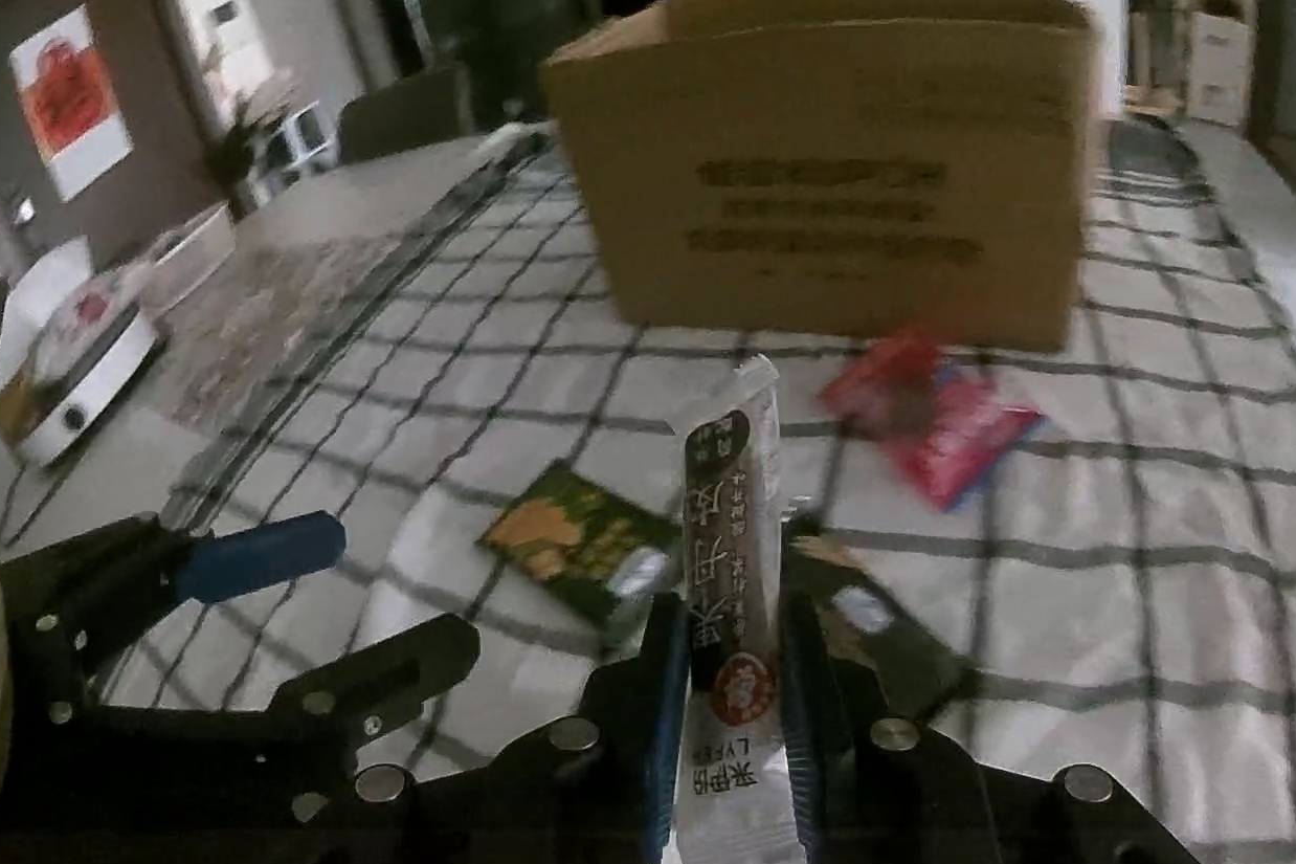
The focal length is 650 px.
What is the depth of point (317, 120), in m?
1.75
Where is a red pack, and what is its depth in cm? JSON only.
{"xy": [939, 417], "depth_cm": 23.0}
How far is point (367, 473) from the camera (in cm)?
29.7
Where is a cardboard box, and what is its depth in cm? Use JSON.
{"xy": [787, 157], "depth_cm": 24.3}
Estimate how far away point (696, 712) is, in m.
0.11
